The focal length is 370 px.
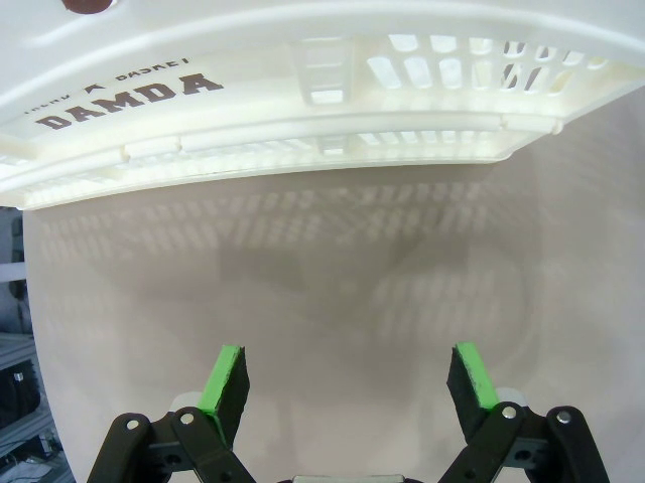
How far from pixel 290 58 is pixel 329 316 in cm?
16.4

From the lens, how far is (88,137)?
128 millimetres

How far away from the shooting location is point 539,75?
0.313 feet

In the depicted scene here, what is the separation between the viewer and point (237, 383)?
121mm

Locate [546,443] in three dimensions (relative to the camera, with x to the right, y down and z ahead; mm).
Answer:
(61, 53, 75)

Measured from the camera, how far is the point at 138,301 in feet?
0.766

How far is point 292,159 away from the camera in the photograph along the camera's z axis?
205mm

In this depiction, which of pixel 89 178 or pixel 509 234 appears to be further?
pixel 509 234

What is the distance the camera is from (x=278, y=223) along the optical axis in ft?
0.742

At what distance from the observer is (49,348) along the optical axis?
0.240 meters

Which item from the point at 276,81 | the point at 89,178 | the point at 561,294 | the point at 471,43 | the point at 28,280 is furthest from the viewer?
the point at 28,280

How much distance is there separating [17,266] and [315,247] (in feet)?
4.183

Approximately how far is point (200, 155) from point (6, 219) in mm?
1641

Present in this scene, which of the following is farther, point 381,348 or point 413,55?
point 381,348

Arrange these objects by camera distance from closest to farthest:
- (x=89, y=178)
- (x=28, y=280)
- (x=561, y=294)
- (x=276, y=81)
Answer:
(x=276, y=81)
(x=89, y=178)
(x=561, y=294)
(x=28, y=280)

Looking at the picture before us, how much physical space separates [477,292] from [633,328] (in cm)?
15.6

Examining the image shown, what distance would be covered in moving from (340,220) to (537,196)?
0.446ft

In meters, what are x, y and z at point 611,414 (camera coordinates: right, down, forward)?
(0.244, 0.140, 0.214)

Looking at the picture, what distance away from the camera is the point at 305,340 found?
0.227 m

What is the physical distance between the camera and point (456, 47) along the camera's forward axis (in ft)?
0.271

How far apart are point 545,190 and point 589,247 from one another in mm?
55

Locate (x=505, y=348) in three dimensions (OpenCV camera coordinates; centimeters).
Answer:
(12.4, 6.8, 21.9)

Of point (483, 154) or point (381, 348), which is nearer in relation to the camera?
point (483, 154)
